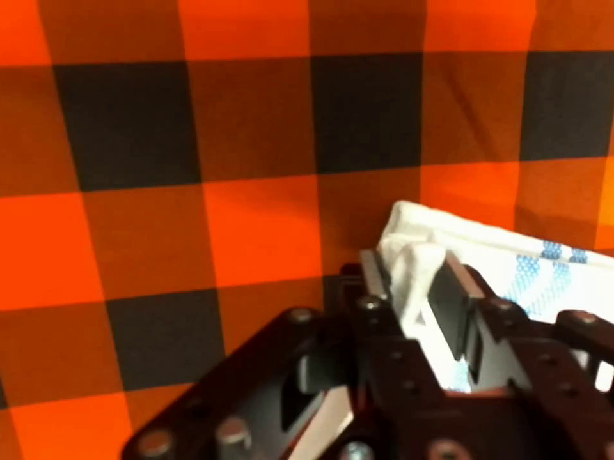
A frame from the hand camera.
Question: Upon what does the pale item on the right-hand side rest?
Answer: A red-orange and black checkered surface

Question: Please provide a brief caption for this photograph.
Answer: White cloth with blue markings, pinched by a gripper

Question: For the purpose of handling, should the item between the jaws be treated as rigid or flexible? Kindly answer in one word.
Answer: Flexible

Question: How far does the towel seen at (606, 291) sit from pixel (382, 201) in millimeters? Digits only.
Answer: 102

